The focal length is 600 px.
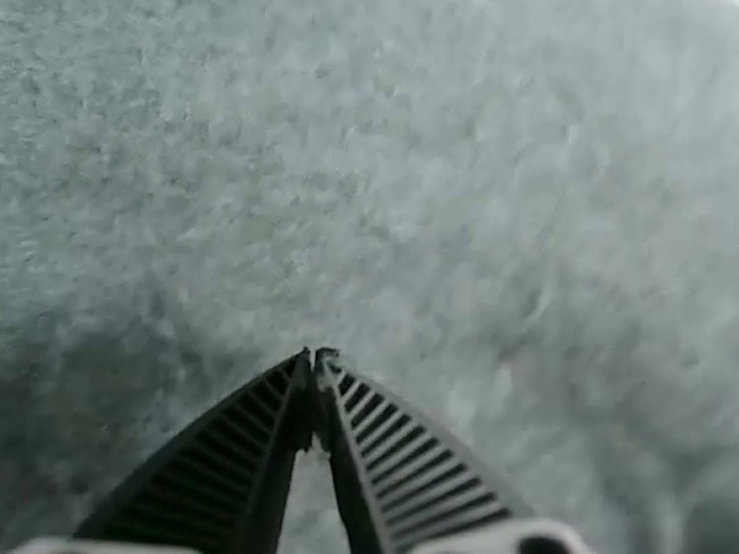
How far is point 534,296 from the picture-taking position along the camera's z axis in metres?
0.22

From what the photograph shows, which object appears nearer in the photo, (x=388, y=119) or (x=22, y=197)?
(x=22, y=197)

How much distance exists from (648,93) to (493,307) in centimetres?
17.2

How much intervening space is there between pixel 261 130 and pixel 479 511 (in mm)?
173

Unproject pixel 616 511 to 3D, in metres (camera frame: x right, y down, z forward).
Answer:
(0.077, 0.073, 0.191)

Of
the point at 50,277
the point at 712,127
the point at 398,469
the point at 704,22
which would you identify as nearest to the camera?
the point at 398,469

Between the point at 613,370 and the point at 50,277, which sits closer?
the point at 50,277

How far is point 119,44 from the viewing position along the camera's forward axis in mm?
224

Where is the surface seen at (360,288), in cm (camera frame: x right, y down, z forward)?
(-0.3, 0.4, 20.3)

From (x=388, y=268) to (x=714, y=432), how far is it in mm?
128

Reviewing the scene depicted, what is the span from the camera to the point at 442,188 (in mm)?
237

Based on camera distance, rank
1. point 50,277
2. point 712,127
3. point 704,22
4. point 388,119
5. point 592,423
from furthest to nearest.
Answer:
point 704,22 → point 712,127 → point 388,119 → point 592,423 → point 50,277

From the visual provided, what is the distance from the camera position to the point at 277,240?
20.3 cm

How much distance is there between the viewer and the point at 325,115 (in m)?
0.24

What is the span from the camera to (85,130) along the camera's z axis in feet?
0.66

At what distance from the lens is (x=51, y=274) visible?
174mm

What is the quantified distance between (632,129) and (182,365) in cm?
23.5

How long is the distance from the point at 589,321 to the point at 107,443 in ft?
0.55

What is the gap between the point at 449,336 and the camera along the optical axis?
0.672 ft

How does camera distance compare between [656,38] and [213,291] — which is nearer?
[213,291]

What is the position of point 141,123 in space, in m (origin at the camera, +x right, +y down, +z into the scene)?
(-0.080, -0.053, 0.209)

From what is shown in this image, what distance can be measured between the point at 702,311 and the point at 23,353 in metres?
0.24

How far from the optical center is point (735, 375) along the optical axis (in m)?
0.23
